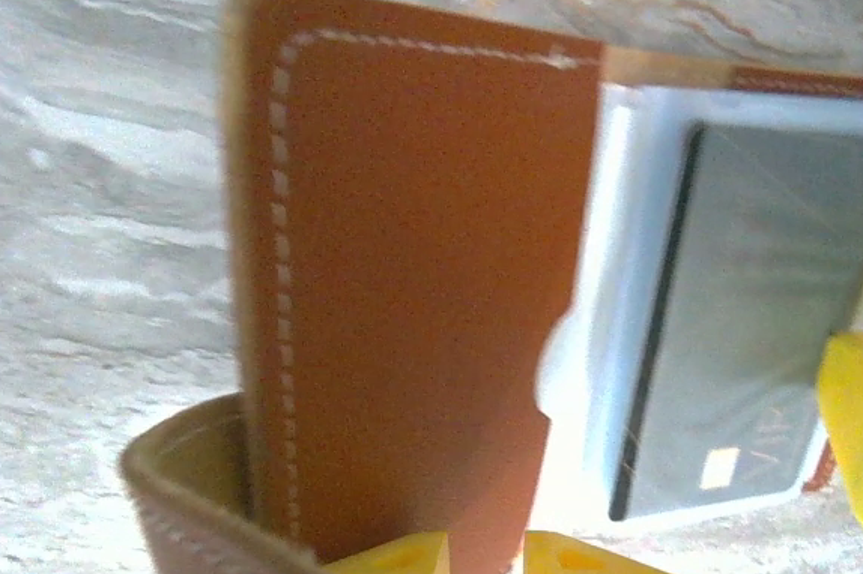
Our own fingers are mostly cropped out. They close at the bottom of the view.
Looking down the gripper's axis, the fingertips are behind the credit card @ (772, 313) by 0.044 m.
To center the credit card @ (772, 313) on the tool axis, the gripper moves 0.059 m right and 0.025 m up.
